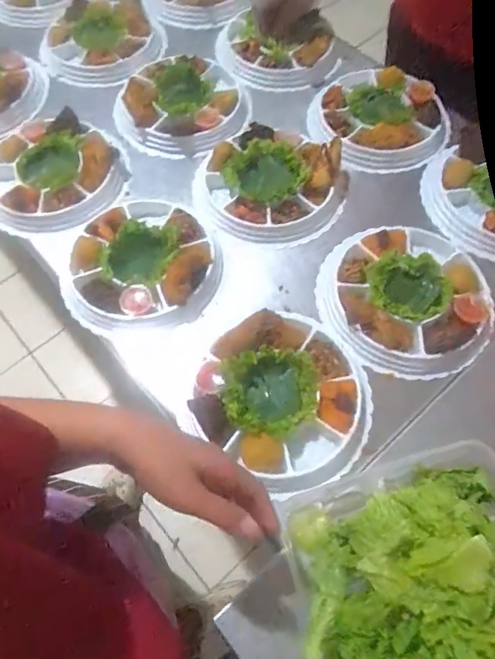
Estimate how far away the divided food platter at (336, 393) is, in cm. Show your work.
Edge pixels: (213, 342), (355, 463)
True span ≈ 21.6 cm
Span in the image = √((355 - 213)² + (463 - 342)²) = 187 px
Focal length ≈ 480 px
Distance from the camera = focal length · true span / span in the image = 480 · 21.6 / 187 = 55.4 cm
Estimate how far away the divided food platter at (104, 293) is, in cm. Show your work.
Edge pixels: (68, 265), (223, 265)
True span ≈ 20.9 cm
Span in the image = 223 - 68 = 155 px
Distance from the camera = focal length · true span / span in the image = 480 · 20.9 / 155 = 64.7 cm
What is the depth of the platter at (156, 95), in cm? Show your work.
Edge pixels: (113, 106), (251, 106)
True span ≈ 22.8 cm
Span in the image = 251 - 113 = 138 px
Distance from the camera = focal length · true span / span in the image = 480 · 22.8 / 138 = 79.3 cm
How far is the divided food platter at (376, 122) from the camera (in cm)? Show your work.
Edge pixels: (306, 122), (450, 122)
True span ≈ 23.3 cm
Span in the image = 450 - 306 = 144 px
Distance from the camera = focal length · true span / span in the image = 480 · 23.3 / 144 = 77.7 cm
